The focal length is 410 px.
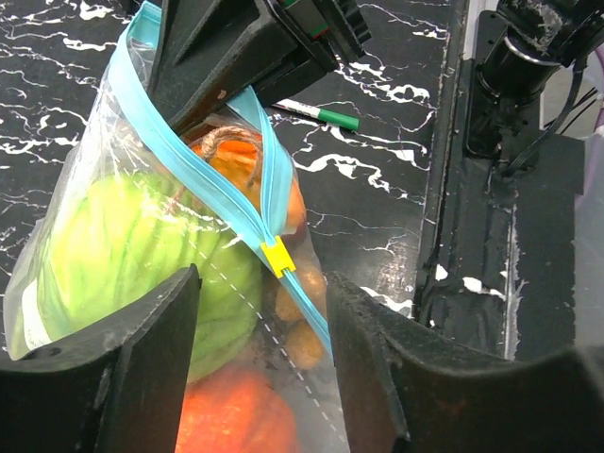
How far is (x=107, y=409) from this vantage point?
0.07m

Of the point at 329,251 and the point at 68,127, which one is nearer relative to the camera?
the point at 329,251

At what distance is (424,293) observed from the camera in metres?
0.36

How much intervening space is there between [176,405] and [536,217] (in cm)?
38.1

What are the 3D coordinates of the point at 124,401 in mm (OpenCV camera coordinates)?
(-34, 33, 74)

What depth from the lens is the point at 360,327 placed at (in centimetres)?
9.6

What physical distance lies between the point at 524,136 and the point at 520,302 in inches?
6.63

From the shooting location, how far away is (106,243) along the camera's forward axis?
5.83 inches

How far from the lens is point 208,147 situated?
0.509 feet

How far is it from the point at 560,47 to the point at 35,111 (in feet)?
1.62

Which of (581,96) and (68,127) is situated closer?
(68,127)

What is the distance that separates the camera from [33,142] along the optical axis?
39.2 centimetres

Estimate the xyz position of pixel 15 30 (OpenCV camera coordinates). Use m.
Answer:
(-0.335, -0.230, 0.447)

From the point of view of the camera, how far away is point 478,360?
0.07 meters

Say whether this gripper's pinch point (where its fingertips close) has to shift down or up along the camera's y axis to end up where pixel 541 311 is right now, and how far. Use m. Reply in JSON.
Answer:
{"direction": "down", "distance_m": 0.052}

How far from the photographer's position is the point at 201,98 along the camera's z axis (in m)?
0.15

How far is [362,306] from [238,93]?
3.73 inches

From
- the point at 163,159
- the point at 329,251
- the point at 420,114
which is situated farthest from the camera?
the point at 420,114

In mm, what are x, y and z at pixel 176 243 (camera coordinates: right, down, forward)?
(-47, 7, 150)

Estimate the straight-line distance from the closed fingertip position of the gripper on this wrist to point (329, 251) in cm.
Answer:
22.5

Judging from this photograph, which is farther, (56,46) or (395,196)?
(56,46)

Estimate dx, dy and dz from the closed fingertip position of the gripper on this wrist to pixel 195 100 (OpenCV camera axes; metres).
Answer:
(-0.025, -0.067, 0.002)

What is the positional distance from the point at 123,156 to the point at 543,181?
0.40 metres

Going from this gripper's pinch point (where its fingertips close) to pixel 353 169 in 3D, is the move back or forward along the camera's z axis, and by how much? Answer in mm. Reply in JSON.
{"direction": "forward", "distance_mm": 255}

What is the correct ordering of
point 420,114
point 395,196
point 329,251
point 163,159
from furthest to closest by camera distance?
point 420,114, point 395,196, point 329,251, point 163,159

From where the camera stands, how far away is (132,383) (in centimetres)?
7.8

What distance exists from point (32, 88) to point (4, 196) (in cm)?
13.2
